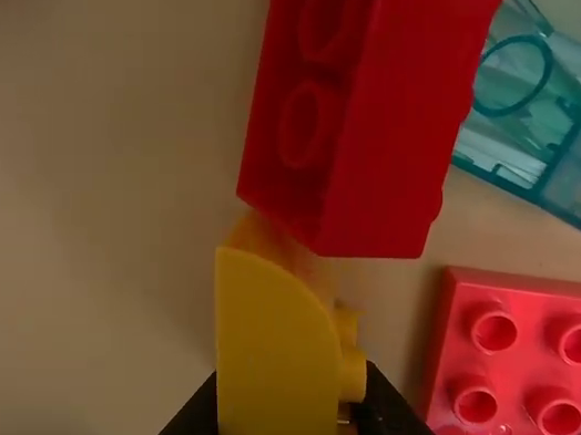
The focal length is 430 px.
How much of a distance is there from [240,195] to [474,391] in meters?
0.062

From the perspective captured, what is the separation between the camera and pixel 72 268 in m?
0.104

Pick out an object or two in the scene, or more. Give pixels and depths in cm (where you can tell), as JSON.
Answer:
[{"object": "clear teal block", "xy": [549, 94]}, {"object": "pinkish-red studded block", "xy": [527, 371], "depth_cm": 8.4}, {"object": "red block", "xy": [406, 105], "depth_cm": 5.7}, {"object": "yellow curved block", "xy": [277, 371], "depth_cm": 6.5}]

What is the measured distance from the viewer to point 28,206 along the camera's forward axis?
0.101 meters

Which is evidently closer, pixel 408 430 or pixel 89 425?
pixel 408 430

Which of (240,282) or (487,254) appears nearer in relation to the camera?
(240,282)

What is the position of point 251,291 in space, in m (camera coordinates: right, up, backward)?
(-0.006, -0.011, -0.064)

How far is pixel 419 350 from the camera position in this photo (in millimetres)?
97

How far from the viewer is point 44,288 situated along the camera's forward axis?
0.348 ft

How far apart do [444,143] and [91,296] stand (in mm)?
88

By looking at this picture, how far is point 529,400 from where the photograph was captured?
0.278ft

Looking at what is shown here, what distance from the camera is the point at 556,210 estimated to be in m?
0.072

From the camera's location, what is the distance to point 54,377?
0.367 ft

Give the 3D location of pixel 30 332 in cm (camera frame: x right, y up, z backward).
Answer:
(-6.7, -3.0, -10.9)

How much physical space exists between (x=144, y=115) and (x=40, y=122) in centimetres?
2.5

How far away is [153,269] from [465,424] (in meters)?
0.076

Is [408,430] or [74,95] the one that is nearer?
[408,430]

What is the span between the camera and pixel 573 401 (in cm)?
8.2
